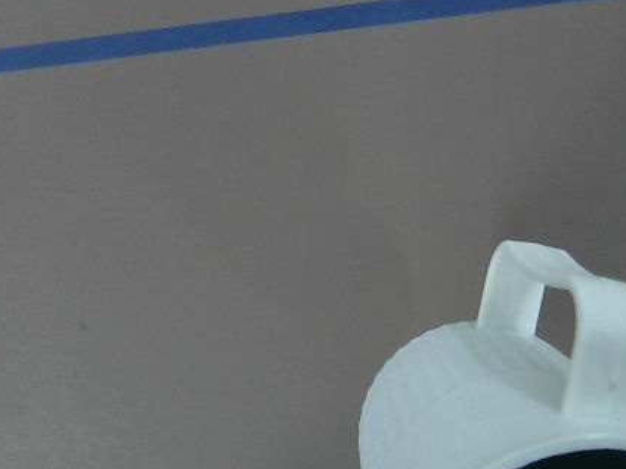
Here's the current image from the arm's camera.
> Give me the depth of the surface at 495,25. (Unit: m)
0.278 m.
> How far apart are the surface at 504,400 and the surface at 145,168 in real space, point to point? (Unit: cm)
18.3 cm.
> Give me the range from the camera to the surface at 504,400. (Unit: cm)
18.8 cm.
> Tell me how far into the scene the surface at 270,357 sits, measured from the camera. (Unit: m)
0.305 m.
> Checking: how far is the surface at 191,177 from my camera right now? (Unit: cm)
29.8 cm.
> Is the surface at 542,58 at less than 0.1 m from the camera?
No.
